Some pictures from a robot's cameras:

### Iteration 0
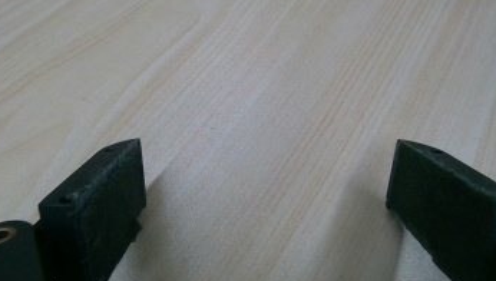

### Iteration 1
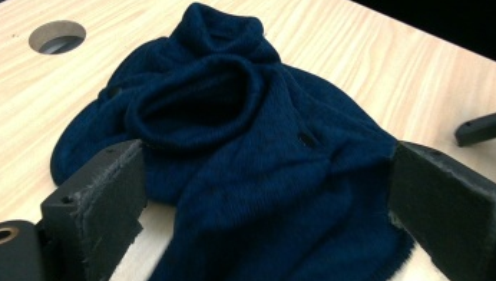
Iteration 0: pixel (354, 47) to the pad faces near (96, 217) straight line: 4.8 inches
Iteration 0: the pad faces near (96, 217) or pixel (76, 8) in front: the pad faces near (96, 217)
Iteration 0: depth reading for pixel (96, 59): 5.2 inches
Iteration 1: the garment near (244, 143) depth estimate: 6.5 inches
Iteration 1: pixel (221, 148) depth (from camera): 6.7 inches
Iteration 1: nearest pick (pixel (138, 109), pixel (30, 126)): pixel (138, 109)
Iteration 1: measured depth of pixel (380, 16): 14.3 inches
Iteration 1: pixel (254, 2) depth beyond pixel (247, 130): 6.9 inches
